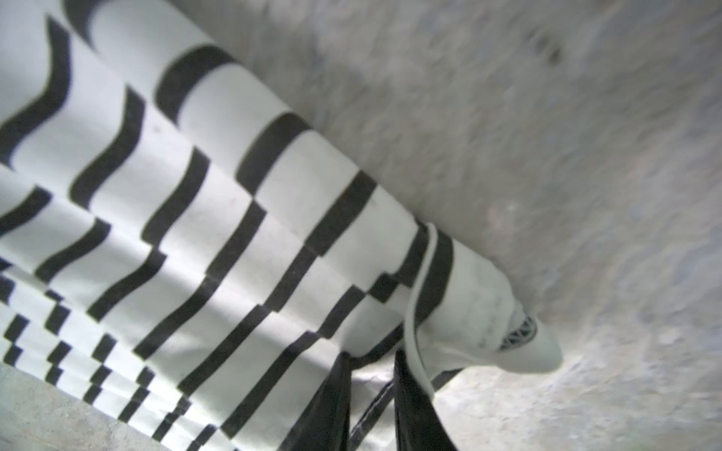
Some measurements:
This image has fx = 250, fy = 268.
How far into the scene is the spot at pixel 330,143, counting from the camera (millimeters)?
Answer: ~65 mm
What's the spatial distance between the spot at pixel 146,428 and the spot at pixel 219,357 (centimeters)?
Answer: ~8.1 cm
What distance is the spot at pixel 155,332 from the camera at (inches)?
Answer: ~3.5 in
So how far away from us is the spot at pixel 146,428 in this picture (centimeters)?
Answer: ~12.8 cm
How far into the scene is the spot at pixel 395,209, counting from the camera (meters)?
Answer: ~0.067 m
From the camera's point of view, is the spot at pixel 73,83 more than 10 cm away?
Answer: nope
